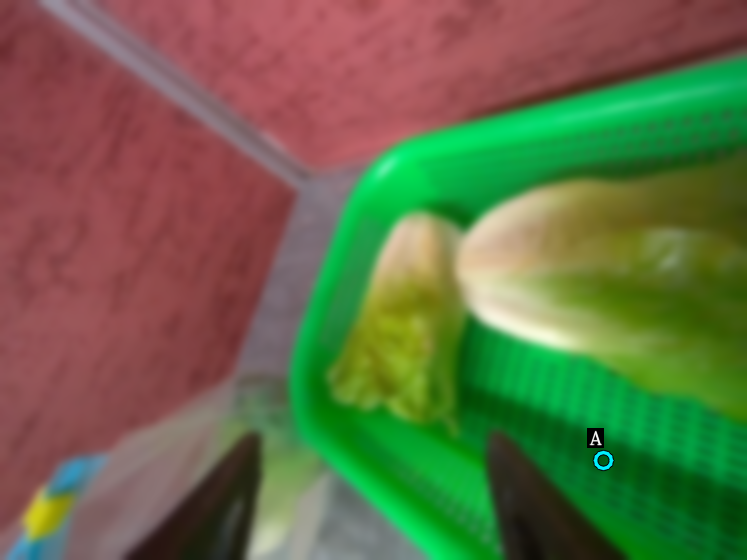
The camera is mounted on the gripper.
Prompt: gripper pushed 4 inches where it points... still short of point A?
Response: no

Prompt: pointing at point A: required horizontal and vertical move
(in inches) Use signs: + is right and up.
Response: 6.0, -4.1

